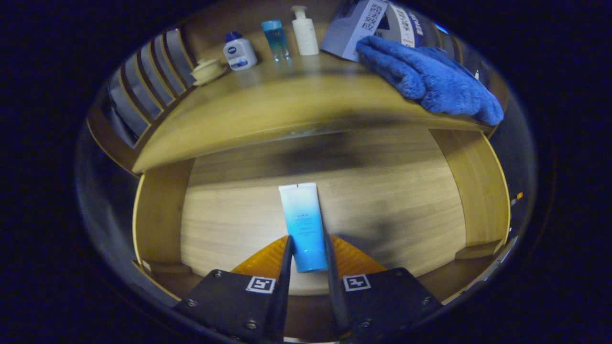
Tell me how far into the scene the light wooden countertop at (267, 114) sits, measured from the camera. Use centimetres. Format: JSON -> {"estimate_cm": 12.1}
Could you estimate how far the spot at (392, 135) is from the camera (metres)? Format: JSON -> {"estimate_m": 0.241}
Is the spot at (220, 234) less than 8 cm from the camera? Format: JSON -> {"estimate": false}
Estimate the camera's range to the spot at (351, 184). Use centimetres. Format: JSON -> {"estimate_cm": 20.6}
